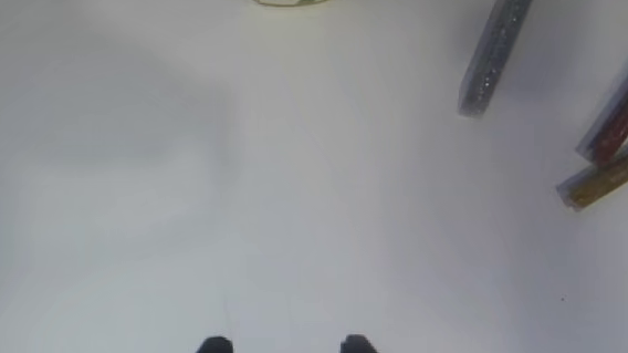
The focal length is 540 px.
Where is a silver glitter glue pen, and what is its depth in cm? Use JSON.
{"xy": [514, 0], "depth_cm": 31.9}
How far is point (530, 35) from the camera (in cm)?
32.5
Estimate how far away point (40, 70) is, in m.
0.34
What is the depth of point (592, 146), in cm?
32.6
